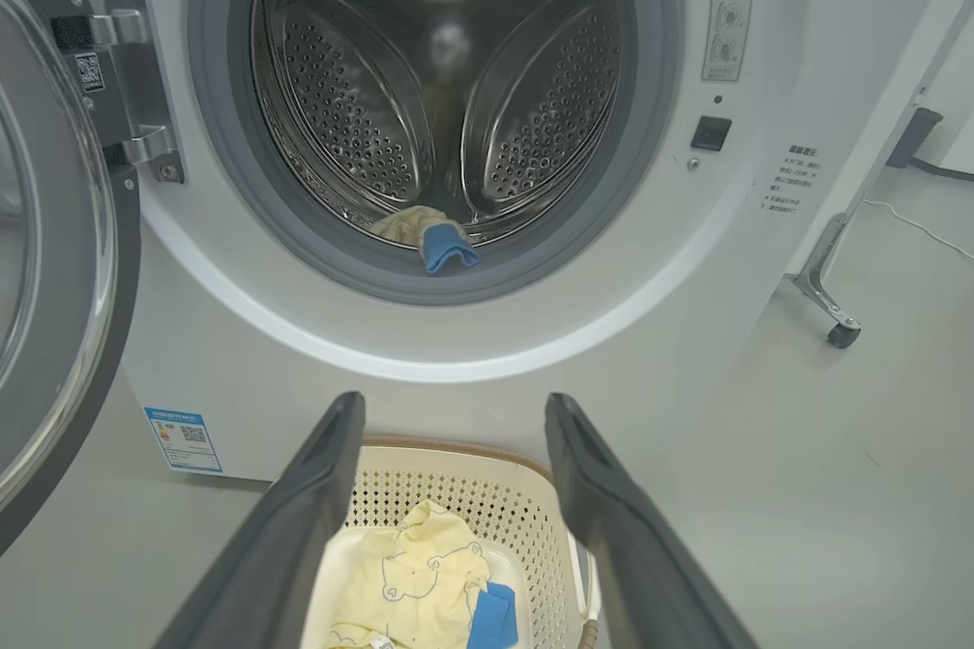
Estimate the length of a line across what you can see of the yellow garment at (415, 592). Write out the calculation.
Actual span ≈ 13.3 cm
Endpoints: (348, 575), (475, 607)
Span in pixels = √((475 - 348)² + (607 - 575)²) = 131 px
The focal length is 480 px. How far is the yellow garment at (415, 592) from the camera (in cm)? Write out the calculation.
Distance from the camera = focal length × actual span / span in pixels = 480 × 13.3 / 131 = 48.7 cm
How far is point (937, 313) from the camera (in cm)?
116.2
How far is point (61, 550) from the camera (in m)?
0.509
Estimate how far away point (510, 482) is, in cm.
51.4
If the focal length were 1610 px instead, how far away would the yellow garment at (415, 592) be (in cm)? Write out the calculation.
Distance from the camera = focal length × actual span / span in pixels = 1610 × 13.3 / 131 = 163.5 cm
